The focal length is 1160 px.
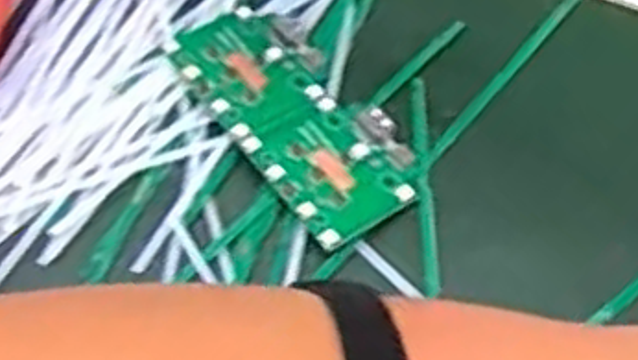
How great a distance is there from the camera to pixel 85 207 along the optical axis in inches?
18.06

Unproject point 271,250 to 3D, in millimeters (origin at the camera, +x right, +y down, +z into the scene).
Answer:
(-18, 27, 441)

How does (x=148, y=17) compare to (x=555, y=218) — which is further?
(x=148, y=17)

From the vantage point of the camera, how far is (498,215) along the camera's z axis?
452 mm

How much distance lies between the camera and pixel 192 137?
46.9 centimetres

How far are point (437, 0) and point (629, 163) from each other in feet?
0.351

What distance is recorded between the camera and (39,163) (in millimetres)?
468

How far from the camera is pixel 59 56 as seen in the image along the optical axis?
1.626 feet

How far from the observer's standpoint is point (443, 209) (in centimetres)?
44.9

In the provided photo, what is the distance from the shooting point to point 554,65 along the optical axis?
485 millimetres

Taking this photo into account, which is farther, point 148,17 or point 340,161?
point 148,17

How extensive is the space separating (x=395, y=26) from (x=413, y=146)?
6.0cm

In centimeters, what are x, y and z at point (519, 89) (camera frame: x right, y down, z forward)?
(8.3, -3.8, 48.0)

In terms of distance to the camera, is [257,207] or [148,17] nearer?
[257,207]

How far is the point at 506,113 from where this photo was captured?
0.475m

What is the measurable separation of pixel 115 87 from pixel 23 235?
75 mm

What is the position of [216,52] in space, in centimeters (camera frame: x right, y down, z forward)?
(-4.2, -5.2, 47.8)

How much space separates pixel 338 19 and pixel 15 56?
0.139 m

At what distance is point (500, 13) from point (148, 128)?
0.157 m

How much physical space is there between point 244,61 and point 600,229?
0.520ft

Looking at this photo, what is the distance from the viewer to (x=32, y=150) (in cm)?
47.1
